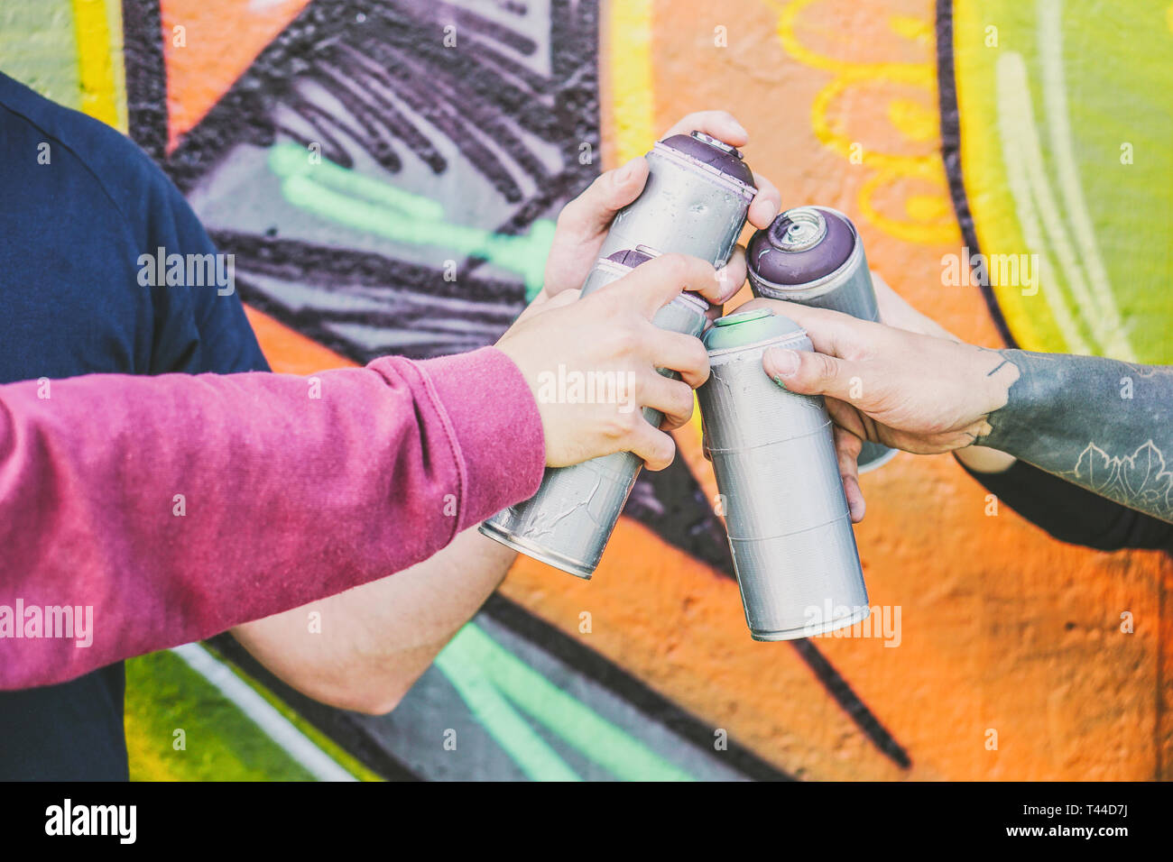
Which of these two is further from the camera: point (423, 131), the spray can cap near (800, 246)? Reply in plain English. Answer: Comparing the spray can cap near (800, 246) and point (423, 131), the more distant object is point (423, 131).
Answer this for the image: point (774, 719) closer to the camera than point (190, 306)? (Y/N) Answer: N
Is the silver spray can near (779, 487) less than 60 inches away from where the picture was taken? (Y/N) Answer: Y
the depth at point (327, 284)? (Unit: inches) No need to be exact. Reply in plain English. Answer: The camera sees point (327, 284) at a depth of 36 inches.
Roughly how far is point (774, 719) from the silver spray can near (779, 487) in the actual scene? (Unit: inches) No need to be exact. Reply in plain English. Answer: Between point (774, 719) and the silver spray can near (779, 487), the distance is 16 inches.
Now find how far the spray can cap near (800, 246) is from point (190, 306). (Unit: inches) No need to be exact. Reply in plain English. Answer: The distance from point (190, 306) to the spray can cap near (800, 246) is 14 inches.
